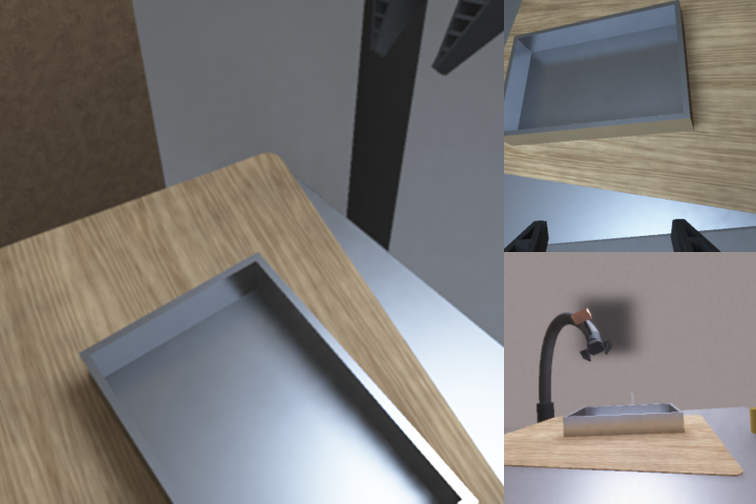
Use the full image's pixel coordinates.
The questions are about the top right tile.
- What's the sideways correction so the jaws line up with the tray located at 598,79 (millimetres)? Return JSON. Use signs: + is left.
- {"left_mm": 16}
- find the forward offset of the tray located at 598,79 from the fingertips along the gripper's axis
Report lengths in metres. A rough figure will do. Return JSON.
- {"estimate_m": 0.32}
